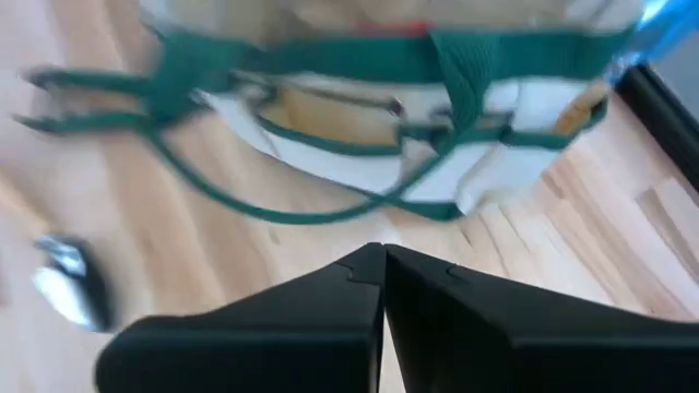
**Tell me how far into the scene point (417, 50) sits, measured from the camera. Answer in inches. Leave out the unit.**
5.2

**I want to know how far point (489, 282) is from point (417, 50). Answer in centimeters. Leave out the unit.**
9.8

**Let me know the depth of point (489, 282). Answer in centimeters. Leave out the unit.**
6.5

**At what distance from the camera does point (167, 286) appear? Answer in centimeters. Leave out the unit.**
25.0

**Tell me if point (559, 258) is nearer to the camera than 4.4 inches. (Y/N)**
N.

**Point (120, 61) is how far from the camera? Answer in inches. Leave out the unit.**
11.7

